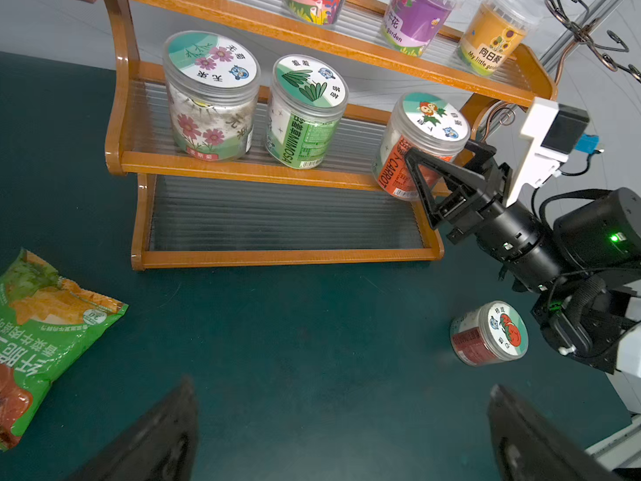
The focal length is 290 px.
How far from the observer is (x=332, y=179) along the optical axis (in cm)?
36.9

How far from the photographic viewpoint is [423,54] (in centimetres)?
30.8

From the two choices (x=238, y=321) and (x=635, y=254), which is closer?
(x=635, y=254)

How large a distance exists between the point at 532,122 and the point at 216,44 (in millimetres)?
296

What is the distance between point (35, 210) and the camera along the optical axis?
407 mm

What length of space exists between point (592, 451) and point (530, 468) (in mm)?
654

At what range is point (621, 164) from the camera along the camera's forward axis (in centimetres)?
56.1

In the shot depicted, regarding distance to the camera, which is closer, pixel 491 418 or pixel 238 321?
pixel 491 418

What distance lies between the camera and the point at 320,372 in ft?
1.372

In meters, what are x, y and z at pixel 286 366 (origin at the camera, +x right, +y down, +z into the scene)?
(-0.044, 0.160, 0.410)

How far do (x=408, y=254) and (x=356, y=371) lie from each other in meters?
0.206

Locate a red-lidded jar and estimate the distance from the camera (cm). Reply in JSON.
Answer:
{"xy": [488, 335], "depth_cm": 42.8}

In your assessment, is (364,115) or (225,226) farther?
(225,226)

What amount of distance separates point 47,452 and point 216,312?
19.1cm

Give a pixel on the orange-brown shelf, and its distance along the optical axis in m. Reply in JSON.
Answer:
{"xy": [246, 166], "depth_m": 0.339}

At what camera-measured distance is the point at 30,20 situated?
0.475 m

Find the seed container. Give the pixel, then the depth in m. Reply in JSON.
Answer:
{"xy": [425, 139], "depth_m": 0.281}

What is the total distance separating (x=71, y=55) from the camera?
20.52 inches

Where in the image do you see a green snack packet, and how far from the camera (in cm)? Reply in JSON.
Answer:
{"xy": [19, 344], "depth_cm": 31.1}

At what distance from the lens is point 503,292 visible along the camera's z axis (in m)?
0.582

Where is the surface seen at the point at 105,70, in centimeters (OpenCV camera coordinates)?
(-36.6, -27.3, 53.2)
